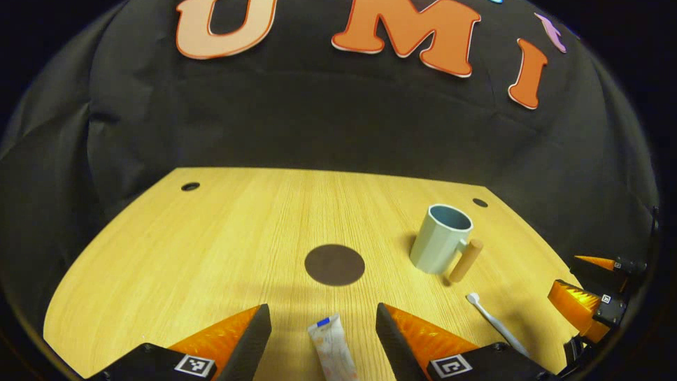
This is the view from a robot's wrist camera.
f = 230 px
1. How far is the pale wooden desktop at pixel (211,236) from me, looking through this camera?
13.1 in from the camera.
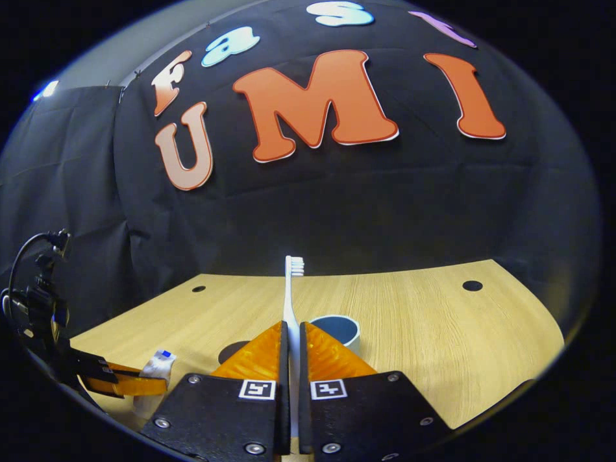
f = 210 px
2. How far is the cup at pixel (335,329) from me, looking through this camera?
10.4 in from the camera.
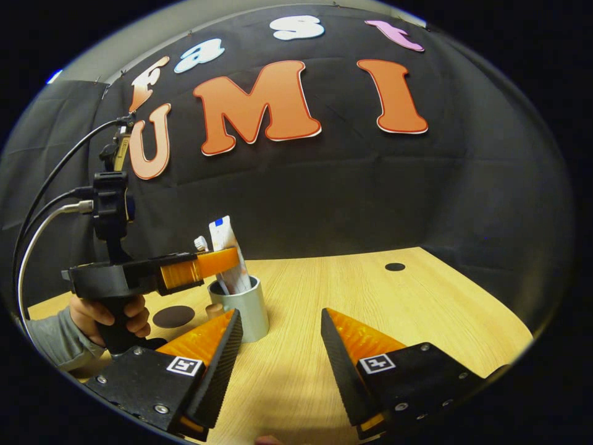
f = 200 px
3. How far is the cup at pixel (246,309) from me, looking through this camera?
8.6 in from the camera.
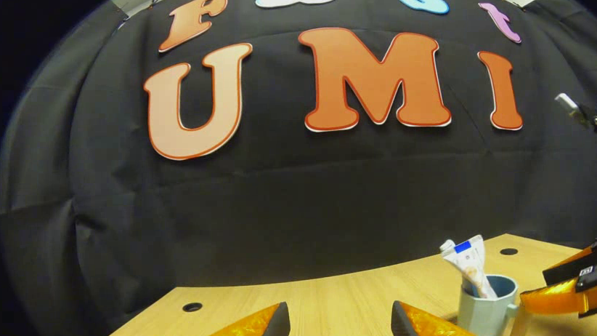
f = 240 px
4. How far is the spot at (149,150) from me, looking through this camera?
19.9 in from the camera.
